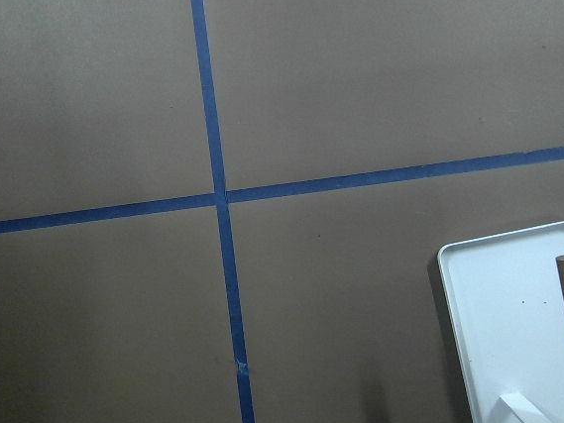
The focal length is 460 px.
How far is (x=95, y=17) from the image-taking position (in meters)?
0.38

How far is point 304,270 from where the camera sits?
358 mm

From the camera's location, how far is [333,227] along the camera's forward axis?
356 mm

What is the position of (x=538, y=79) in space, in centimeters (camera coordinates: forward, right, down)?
(34.3, 19.3, -9.9)

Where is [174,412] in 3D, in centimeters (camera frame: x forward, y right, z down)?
(36.4, -8.4, 15.9)

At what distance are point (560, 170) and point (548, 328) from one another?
4.62 inches

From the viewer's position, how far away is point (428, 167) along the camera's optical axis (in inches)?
13.79

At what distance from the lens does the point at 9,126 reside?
387 millimetres

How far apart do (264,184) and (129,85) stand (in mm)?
138

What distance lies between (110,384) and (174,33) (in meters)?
0.29

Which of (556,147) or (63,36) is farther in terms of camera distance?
(63,36)

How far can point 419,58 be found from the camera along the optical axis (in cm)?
35.3

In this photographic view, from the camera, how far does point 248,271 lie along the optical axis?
362 millimetres

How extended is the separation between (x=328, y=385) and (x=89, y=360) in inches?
7.56

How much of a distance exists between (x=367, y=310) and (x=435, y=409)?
0.09m

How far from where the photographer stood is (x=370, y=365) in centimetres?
35.0

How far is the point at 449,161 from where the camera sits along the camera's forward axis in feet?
1.14

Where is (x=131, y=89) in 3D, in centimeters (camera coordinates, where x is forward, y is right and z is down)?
(37.7, -12.2, -9.9)

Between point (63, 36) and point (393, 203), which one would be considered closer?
point (393, 203)

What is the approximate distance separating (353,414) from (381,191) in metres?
0.17

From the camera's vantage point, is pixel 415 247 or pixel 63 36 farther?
pixel 63 36
